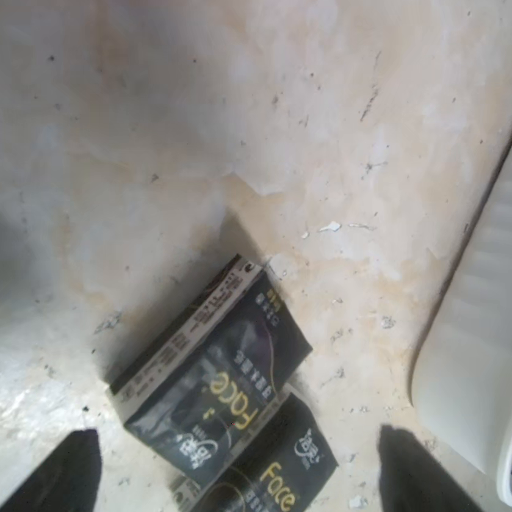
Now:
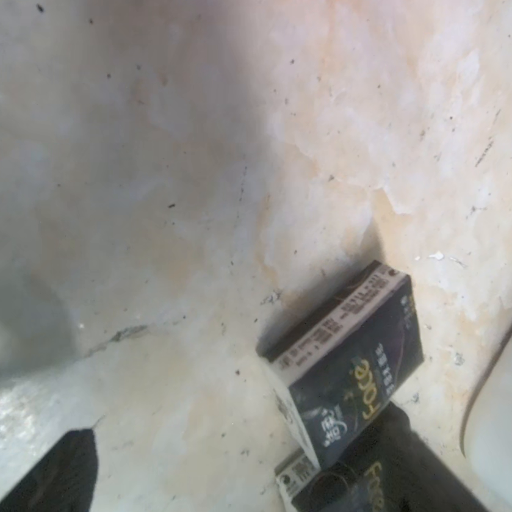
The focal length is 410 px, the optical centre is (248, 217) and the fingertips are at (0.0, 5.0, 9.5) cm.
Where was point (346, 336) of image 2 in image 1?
[190, 353]
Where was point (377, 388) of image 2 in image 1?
[248, 395]
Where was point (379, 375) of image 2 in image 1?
[246, 382]
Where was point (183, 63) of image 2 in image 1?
out of view
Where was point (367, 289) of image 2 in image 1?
[221, 292]
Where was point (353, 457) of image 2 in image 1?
[248, 462]
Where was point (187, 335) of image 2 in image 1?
out of view
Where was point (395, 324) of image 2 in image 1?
[255, 325]
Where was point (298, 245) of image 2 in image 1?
[128, 260]
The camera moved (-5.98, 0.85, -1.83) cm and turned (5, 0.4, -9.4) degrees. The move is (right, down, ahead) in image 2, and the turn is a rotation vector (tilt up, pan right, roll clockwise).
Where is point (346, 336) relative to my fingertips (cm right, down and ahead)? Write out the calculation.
Match in image 1: (190, 353)
Lens distortion: small
Without the rotation = (190, 353) rotated by (-5, -0.4, 9.4) degrees = (160, 382)
Parallax in x = 160 - 346 = -186 px
Pixels from centre = 160 - 248 = -88 px
Depth = (focal length · move right - pixels from centre · move ahead) / parallax = (410 · (-5.98) - (-88) · (-1.83)) / (-186) = (-2451.8 - 161.04) / (-186) = -2612.84 / (-186) = 14.0 cm
Right of the camera ≈ 3.4 cm
Down from the camera ≈ 3.8 cm
Offset = (right, down, depth) - fingertips = (3.4, 3.8, 14.0) - (0.0, 5.0, 9.5) = (3.4, -1.2, 4.5) cm
Between the fingers? no
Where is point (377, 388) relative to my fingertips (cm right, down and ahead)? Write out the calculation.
Match in image 1: (248, 395)
Lens distortion: small
Without the rotation = (248, 395) rotated by (-5, -0.4, 9.4) degrees = (212, 436)
Parallax in x = 212 - 377 = -165 px
Pixels from centre = 212 - 248 = -36 px
Depth = (focal length · move right - pixels from centre · move ahead) / parallax = (410 · (-5.98) - (-36) · (-1.83)) / (-165) = (-2451.8 - 65.88) / (-165) = -2517.68 / (-165) = 15.3 cm
Right of the camera ≈ 4.9 cm
Down from the camera ≈ 6.0 cm
Offset = (right, down, depth) - fingertips = (4.9, 6.0, 15.3) - (0.0, 5.0, 9.5) = (4.9, 1.0, 5.8) cm
Between the fingers? no
